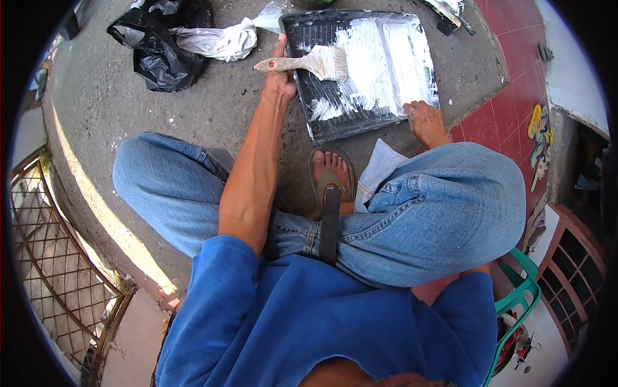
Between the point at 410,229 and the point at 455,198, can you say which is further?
the point at 410,229

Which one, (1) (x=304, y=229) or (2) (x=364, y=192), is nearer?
(2) (x=364, y=192)

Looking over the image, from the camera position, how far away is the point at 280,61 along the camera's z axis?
27.3 centimetres

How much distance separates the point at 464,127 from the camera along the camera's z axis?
0.46 metres

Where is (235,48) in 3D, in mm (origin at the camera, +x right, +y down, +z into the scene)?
(-180, -330, 331)

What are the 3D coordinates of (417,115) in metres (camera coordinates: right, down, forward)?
(0.199, -0.153, 0.324)

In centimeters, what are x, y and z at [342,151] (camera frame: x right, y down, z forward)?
(7.2, -11.2, 50.2)

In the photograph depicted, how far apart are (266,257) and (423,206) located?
8.88 inches

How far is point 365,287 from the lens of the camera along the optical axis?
0.24 m

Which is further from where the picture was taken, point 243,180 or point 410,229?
point 243,180

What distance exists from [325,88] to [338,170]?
0.21 m

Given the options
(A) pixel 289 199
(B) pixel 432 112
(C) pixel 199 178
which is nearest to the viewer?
(C) pixel 199 178

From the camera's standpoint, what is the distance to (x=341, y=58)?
1.082ft

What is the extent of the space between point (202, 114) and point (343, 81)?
36.6 centimetres

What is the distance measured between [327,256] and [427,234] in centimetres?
14.4

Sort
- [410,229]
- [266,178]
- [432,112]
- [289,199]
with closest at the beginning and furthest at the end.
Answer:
[410,229] < [266,178] < [432,112] < [289,199]

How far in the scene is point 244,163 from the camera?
0.26 meters

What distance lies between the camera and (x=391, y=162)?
0.27 meters

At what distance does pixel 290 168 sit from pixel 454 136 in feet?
1.64

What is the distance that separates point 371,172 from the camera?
0.30 metres

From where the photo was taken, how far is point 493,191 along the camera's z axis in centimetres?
10.4

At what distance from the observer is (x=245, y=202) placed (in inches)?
9.74

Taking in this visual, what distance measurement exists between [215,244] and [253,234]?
0.169 feet
